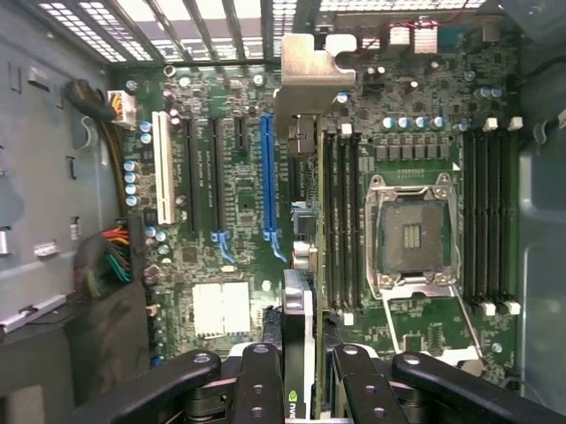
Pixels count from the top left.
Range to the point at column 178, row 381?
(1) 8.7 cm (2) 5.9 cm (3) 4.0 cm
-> 1
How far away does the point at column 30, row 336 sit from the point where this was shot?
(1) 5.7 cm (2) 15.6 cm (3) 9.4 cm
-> 2
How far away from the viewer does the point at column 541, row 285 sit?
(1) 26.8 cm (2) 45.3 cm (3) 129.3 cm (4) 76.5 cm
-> 1
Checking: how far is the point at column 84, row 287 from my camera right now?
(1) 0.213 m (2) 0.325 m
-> 1
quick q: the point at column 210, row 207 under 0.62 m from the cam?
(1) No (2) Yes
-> 2
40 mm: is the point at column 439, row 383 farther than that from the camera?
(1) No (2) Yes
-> 2
